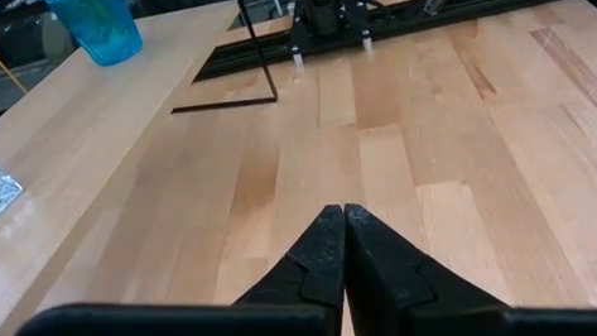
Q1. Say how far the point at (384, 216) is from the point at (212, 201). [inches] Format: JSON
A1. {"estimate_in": 7.5}

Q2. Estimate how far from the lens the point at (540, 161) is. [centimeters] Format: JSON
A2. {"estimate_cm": 37.5}

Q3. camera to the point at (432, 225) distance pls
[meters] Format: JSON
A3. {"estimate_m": 0.356}

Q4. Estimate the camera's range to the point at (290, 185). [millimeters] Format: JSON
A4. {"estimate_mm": 440}

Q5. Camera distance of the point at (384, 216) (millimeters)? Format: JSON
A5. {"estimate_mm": 376}

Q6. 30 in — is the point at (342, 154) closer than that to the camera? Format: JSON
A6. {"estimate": true}

